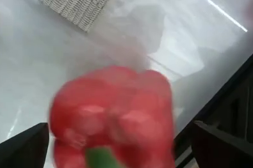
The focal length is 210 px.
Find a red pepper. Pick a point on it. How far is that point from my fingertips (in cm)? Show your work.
Where the fingertips would meet: pixel (124, 134), depth ≈ 10.9 cm
Red pepper: pixel (112, 135), depth ≈ 9.7 cm
Ahead = object depth − fingertip depth = 9.7 − 10.9 = -1.2 cm
Right of the fingertips ≈ -0.7 cm
Down from the fingertips ≈ -0.2 cm
Distance = √(ahead² + right² + down²) = √((-1.2)² + (-0.7)² + (-0.2)²) = 1.4 cm
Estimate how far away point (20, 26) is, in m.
0.139
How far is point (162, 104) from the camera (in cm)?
10.2
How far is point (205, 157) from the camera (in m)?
0.093
